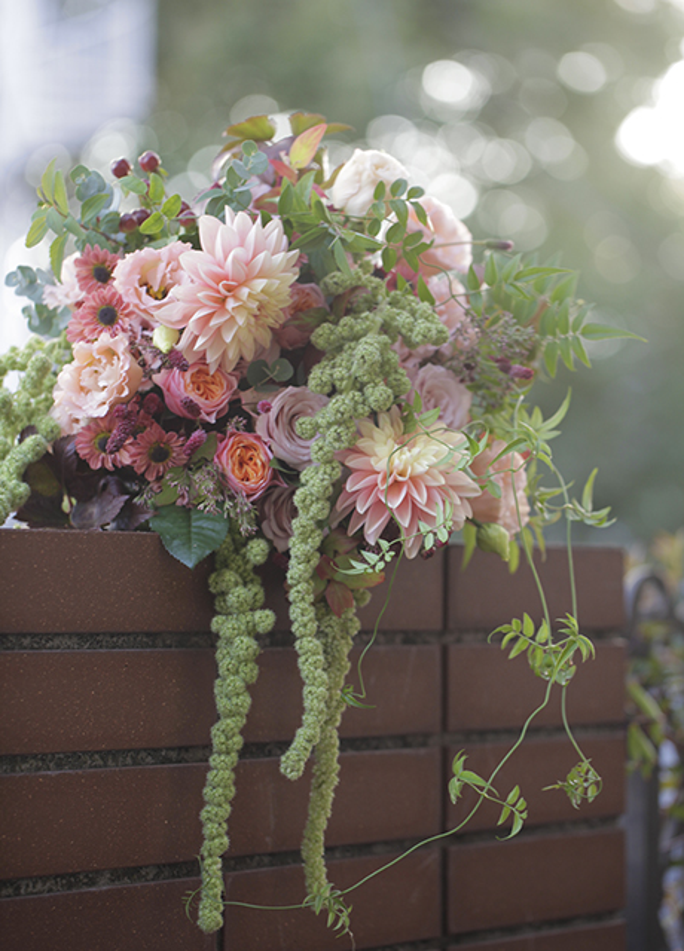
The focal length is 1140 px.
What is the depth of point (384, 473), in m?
0.74
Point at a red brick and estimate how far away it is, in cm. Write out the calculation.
Pixel: (369, 916)
Endpoints: (226, 919), (439, 895)
Size in pixels = √((439 − 226)² + (919 − 895)²) = 214 px
True size ≈ 15.5 cm
Distance = focal length × true size ÷ size in pixels = 1140 × 15.5 ÷ 214 = 82.6 cm
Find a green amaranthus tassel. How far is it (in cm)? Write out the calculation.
Pixel: (231, 702)
Endpoints: (207, 930), (237, 529)
Size in pixels = √((237 − 207)² + (930 − 529)²) = 402 px
True size ≈ 26.1 cm
Distance = focal length × true size ÷ size in pixels = 1140 × 26.1 ÷ 402 = 74.0 cm
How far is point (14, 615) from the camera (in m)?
0.74
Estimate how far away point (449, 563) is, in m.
0.90
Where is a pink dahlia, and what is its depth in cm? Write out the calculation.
Pixel: (231, 290)
Endpoints: (194, 361), (260, 222)
Size in pixels = √((260 − 194)² + (361 − 222)²) = 154 px
True size ≈ 10.1 cm
Distance = focal length × true size ÷ size in pixels = 1140 × 10.1 ÷ 154 = 74.8 cm
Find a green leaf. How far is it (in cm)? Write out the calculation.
Pixel: (189, 532)
Endpoints: (150, 522), (222, 541)
Size in pixels = √((222 − 150)² + (541 − 522)²) = 74 px
True size ≈ 4.8 cm
Distance = focal length × true size ÷ size in pixels = 1140 × 4.8 ÷ 74 = 73.9 cm
